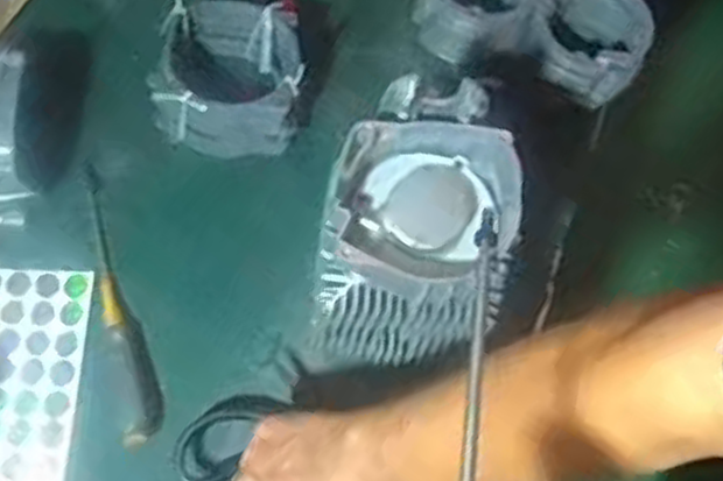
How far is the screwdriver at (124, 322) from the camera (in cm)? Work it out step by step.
Edges: (89, 163), (143, 445)
Actual size across the line of sight ≈ 23.6 cm
Size in the image = √((143 - 89)² + (445 - 163)²) = 287 px
Focal length ≈ 910 px
Distance = focal length × actual size / size in the image = 910 × 23.6 / 287 = 74.8 cm
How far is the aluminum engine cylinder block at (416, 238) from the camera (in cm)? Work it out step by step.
Edges: (416, 75), (416, 363)
Actual size across the line of sight ≈ 20.8 cm
Size in the image = 363 - 75 = 288 px
Distance = focal length × actual size / size in the image = 910 × 20.8 / 288 = 65.7 cm
